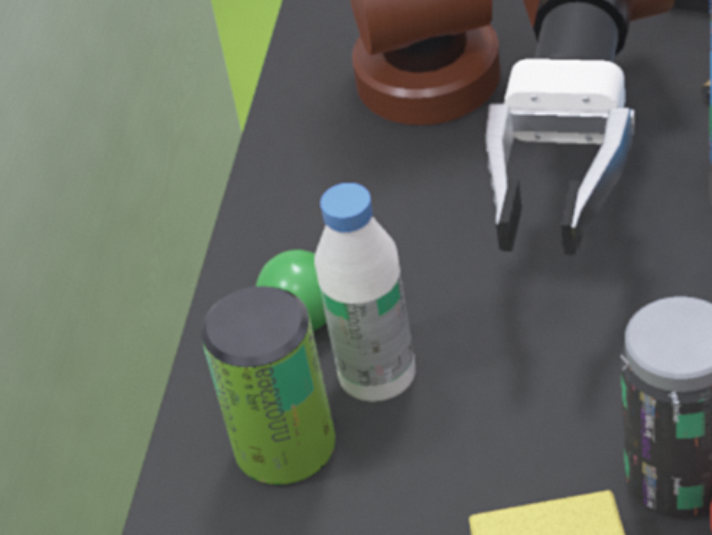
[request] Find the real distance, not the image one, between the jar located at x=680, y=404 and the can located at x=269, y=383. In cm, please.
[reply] 24
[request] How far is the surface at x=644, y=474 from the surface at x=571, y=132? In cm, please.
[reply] 25
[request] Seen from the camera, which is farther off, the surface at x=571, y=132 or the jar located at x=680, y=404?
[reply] surface at x=571, y=132
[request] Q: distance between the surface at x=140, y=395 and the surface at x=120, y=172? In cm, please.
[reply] 24
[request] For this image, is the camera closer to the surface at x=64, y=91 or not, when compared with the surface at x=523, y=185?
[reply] no
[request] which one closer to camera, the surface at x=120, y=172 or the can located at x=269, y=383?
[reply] can located at x=269, y=383
